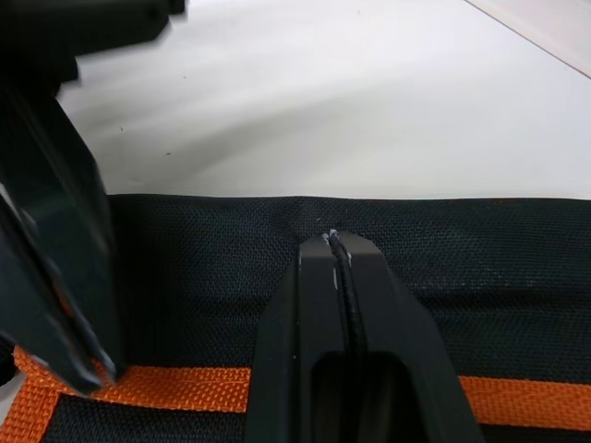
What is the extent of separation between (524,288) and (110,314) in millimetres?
99

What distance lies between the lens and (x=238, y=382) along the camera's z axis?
0.082 metres

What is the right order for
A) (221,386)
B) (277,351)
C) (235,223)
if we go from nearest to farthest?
1. (277,351)
2. (221,386)
3. (235,223)

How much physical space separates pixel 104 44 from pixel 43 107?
24 millimetres

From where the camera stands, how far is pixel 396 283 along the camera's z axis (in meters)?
0.069

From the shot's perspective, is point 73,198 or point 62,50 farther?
point 62,50

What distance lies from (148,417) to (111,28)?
3.75 inches

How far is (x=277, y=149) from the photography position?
149 mm

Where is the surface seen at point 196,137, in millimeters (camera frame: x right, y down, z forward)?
(-41, -34, 151)

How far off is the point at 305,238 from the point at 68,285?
6.2 centimetres

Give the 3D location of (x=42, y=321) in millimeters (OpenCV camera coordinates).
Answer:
(-46, 19, 65)

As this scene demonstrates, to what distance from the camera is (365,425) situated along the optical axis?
6.0 cm

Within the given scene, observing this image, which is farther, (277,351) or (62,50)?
(62,50)

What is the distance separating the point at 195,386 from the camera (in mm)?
81

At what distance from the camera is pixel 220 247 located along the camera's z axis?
0.337 feet

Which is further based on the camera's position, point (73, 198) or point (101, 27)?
point (101, 27)

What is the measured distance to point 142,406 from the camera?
7.9 centimetres

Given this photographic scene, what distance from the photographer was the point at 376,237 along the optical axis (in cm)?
10.9

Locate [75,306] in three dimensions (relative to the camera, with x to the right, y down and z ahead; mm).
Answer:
(-41, 16, 67)

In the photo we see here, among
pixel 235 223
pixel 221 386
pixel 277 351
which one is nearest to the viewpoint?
pixel 277 351

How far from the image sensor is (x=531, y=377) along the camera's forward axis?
0.274 ft

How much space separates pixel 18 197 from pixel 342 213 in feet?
0.269

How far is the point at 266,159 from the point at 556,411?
0.382 feet
